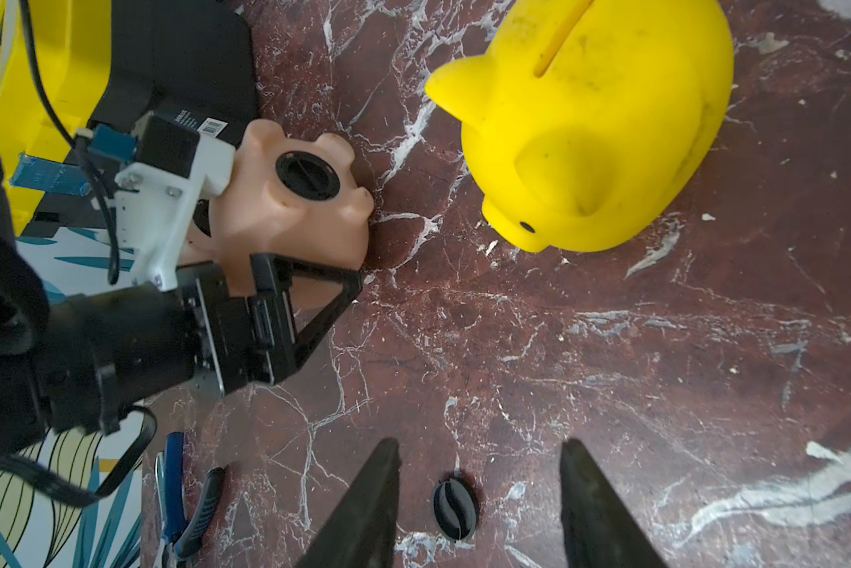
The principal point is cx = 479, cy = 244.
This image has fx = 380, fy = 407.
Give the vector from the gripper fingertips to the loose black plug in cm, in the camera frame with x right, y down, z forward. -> -1.4, 11.3, 15.6
